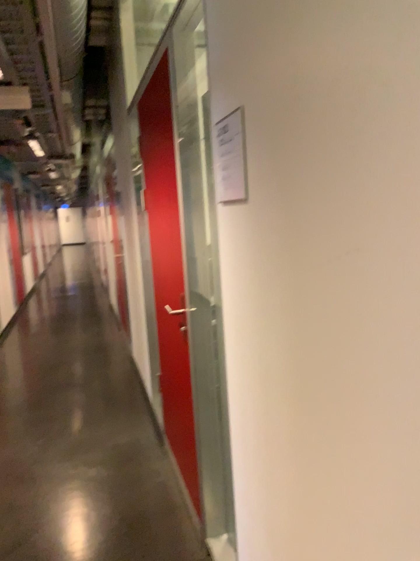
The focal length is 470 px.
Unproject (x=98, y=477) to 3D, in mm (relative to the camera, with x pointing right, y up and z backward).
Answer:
(-629, -1154, -2662)

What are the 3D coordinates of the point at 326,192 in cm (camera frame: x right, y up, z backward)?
(19, 13, -76)

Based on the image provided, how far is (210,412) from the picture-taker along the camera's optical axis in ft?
6.33

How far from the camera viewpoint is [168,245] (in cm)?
221

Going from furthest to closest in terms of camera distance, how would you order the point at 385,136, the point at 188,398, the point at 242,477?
the point at 188,398 → the point at 242,477 → the point at 385,136

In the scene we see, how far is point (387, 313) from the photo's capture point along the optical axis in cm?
63

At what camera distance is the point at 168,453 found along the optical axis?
280 centimetres

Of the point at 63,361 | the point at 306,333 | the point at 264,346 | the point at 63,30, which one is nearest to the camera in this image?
the point at 306,333

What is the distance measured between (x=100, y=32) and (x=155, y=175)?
7.63 feet

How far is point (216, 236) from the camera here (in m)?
1.71

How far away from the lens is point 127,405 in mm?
3682

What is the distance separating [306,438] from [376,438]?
0.26 meters

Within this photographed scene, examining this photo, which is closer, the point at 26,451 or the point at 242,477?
the point at 242,477

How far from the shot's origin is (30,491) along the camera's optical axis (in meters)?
2.58

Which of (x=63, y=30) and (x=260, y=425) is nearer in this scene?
(x=260, y=425)

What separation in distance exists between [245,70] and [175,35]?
85 cm

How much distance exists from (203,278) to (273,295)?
85 cm

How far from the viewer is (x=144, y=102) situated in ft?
7.93

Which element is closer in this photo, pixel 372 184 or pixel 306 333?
pixel 372 184

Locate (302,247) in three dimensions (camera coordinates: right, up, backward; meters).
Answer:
(0.17, 0.05, -0.86)

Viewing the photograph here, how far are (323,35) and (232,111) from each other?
18.0 inches

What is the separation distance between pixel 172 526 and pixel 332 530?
1609 mm

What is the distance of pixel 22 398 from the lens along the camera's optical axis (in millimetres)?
3918
